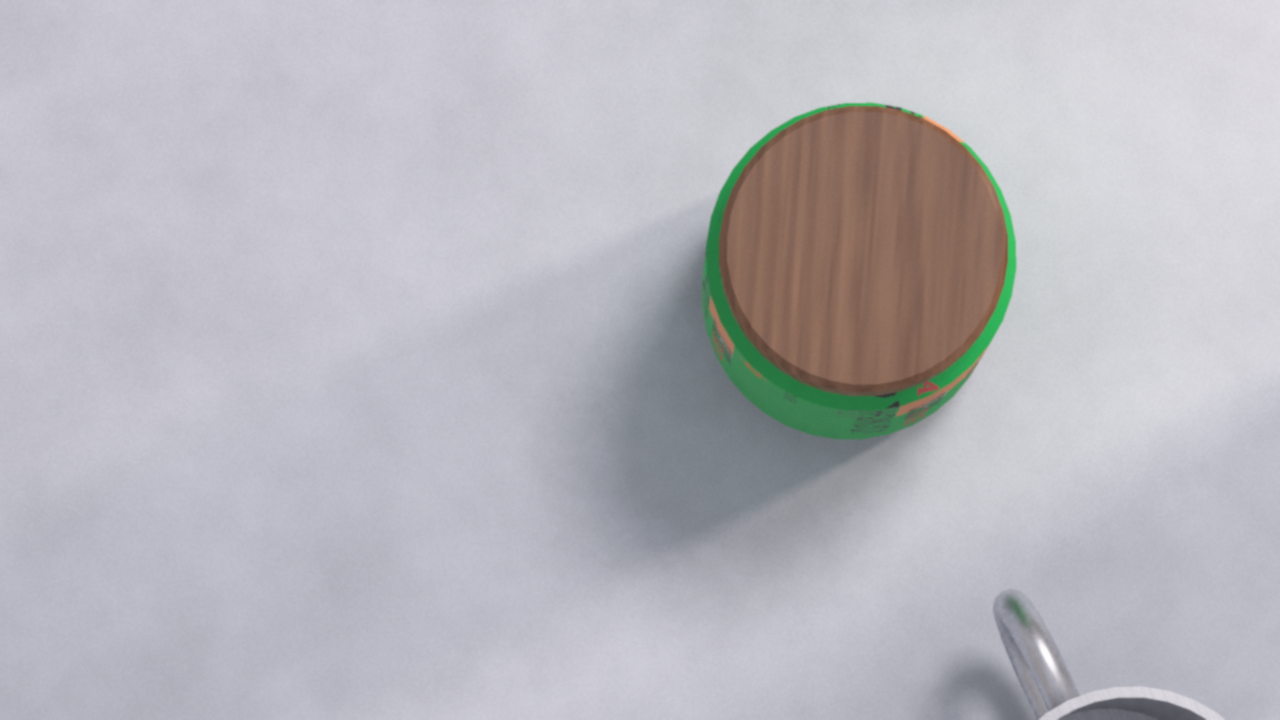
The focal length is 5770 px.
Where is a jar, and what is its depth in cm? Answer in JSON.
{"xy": [856, 270], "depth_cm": 160.0}
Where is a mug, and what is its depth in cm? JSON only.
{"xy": [1057, 681], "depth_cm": 163.1}
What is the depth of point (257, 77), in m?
1.725
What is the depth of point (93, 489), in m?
1.713
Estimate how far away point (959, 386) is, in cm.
167.8
